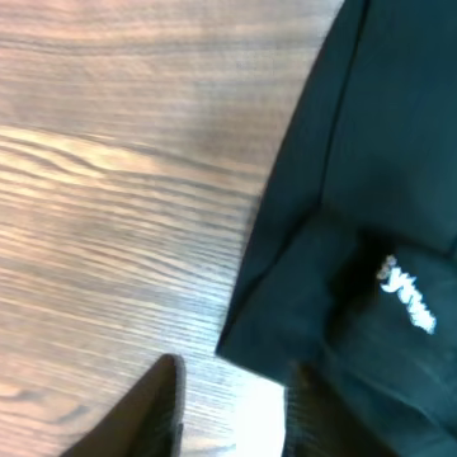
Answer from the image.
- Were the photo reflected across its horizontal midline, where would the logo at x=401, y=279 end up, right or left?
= right
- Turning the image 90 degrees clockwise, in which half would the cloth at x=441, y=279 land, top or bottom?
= bottom
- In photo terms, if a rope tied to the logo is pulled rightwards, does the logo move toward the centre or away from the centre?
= away from the centre
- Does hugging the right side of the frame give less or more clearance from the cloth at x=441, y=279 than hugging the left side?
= less
